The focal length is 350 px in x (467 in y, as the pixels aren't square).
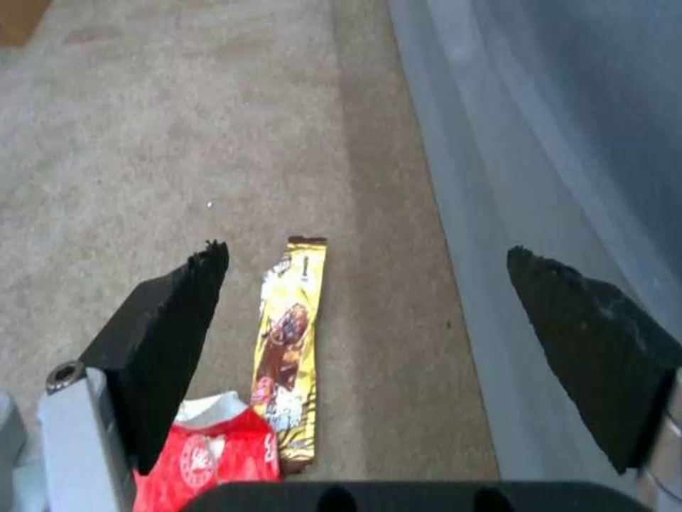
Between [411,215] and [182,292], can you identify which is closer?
[182,292]

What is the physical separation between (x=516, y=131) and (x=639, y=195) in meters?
0.082

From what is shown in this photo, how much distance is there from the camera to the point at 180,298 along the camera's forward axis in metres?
0.093

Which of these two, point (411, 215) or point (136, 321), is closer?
point (136, 321)

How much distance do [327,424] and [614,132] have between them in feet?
1.025

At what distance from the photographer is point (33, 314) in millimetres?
453

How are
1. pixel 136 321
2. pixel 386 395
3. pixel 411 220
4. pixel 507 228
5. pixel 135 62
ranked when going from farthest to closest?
pixel 135 62 > pixel 411 220 > pixel 386 395 > pixel 507 228 > pixel 136 321

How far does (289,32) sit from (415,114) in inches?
12.69

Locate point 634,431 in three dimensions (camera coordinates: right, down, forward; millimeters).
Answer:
(64, 29, 76)

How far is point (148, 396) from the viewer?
0.078 m

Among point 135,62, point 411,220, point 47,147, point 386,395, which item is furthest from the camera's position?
point 135,62

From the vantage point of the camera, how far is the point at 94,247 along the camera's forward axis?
19.57 inches

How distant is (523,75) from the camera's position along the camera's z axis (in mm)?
197

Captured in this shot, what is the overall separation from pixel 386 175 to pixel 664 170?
0.407m

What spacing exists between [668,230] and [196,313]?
16.3 cm

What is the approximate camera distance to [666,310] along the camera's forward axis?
0.122 m

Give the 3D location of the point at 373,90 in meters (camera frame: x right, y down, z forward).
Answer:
(0.057, -0.224, 0.617)

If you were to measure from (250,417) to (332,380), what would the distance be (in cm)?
9.5

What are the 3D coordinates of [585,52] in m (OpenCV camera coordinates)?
(0.111, -0.071, 0.156)

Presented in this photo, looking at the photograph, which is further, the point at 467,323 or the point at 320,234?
the point at 320,234

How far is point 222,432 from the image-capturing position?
0.336 metres

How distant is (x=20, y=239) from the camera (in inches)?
20.17

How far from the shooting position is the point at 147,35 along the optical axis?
29.65 inches
